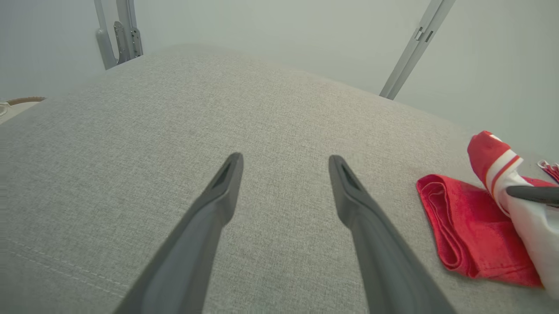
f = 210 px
**Tell me whether the spot at pixel column 462, row 175 is closer to the camera than the spot at pixel column 280, row 272.**
no

**If I'm looking through this camera, how far away is the spot at pixel column 346, row 64?**
~72.7 centimeters

**Between the spot at pixel column 244, row 21 and the spot at pixel column 282, row 92, which is at greater depth?**
the spot at pixel column 244, row 21

**Distance from camera: which is greater, the spot at pixel column 470, row 28 or the spot at pixel column 402, row 190?**
the spot at pixel column 470, row 28

